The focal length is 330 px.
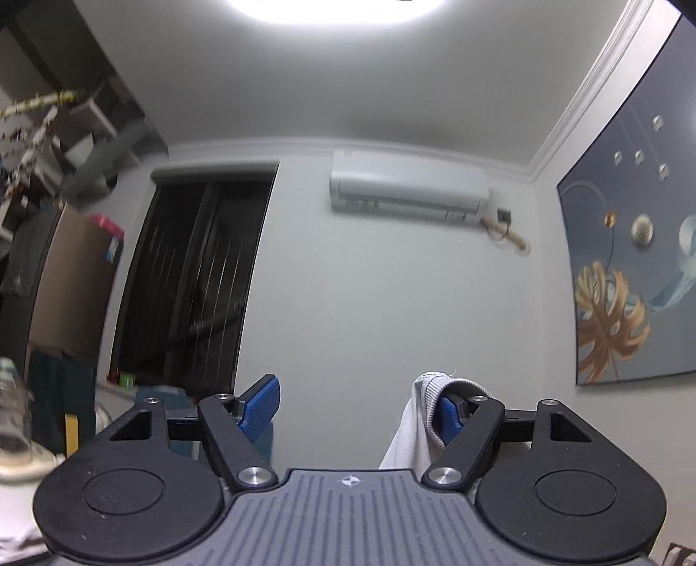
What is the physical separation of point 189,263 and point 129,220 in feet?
1.927

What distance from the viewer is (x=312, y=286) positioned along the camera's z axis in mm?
1546

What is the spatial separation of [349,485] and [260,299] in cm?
155.2

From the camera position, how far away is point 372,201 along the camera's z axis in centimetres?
155.6

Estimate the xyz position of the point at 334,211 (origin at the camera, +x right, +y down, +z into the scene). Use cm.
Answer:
(-9.1, -48.3, 163.5)

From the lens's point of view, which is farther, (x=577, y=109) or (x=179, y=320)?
(x=179, y=320)

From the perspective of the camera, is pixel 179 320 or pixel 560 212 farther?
pixel 179 320

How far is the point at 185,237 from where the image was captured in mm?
1748

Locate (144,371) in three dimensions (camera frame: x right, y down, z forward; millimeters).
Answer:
(-1198, 385, 1565)

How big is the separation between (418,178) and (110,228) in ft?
5.710

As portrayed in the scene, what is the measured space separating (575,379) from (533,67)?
4.441ft

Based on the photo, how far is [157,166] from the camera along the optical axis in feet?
5.777

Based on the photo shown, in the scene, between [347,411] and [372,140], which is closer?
[347,411]

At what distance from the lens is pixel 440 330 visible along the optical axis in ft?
4.847

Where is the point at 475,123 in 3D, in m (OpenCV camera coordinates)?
(0.634, -0.926, 1.389)

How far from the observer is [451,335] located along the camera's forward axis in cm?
147.0

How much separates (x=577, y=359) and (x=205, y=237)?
2.026 m

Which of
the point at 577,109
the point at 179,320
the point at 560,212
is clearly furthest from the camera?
the point at 179,320

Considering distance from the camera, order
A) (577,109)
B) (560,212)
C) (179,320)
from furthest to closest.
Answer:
(179,320), (560,212), (577,109)

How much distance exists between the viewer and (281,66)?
116.2 centimetres

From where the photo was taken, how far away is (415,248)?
5.172 ft

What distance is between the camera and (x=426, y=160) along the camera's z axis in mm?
1481

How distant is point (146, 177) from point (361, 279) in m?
1.636
